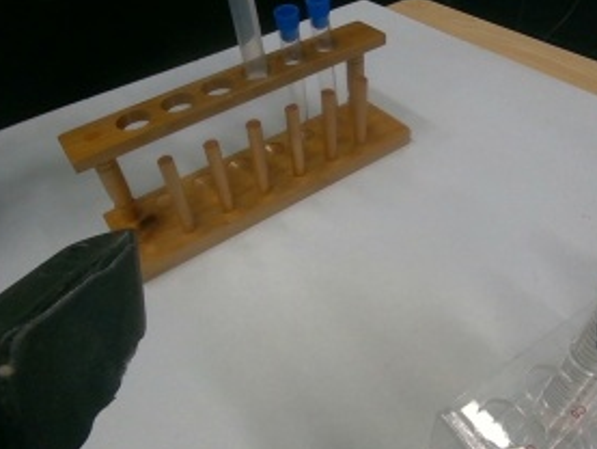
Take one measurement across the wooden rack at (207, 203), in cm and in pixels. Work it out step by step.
Physical size ≈ 19.5 cm
Edges: (113, 202), (364, 77)
Size in pixels = sqrt((364 - 113)^2 + (202 - 77)^2) = 280 px
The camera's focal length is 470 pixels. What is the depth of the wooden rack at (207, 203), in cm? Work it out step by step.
Distance from the camera = focal length * physical size / size in pixels = 470 * 19.5 / 280 = 32.7 cm
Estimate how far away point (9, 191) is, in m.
0.387
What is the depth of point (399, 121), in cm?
39.3
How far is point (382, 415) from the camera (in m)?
0.237
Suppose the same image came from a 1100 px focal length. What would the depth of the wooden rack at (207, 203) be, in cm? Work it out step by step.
Distance from the camera = focal length * physical size / size in pixels = 1100 * 19.5 / 280 = 76.6 cm
